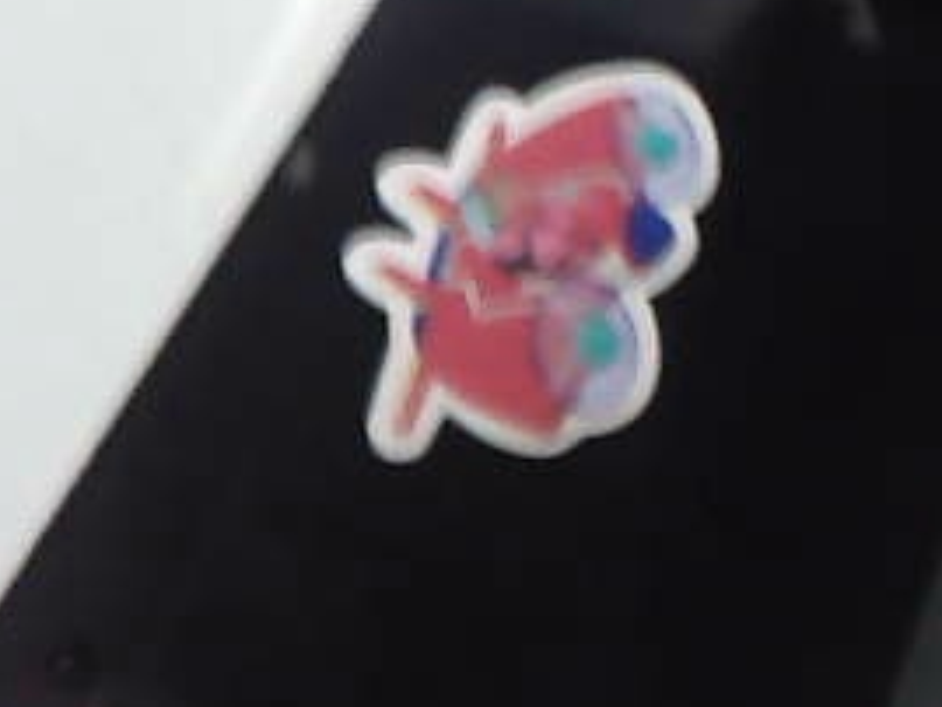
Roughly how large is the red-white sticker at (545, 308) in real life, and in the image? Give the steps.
Actual span ≈ 3.8 cm
Endpoints: (514, 96), (567, 449)
Span in pixels = √((567 − 514)² + (449 − 96)²) = 357 px
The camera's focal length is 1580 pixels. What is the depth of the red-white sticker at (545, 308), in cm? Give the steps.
Depth = focal length × actual span / span in pixels = 1580 × 3.8 / 357 = 16.8 cm
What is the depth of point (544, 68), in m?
0.17
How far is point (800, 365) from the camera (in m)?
0.17
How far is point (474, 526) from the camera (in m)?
0.15
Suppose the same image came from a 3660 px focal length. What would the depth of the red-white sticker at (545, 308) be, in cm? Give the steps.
Depth = focal length × actual span / span in pixels = 3660 × 3.8 / 357 = 39.0 cm
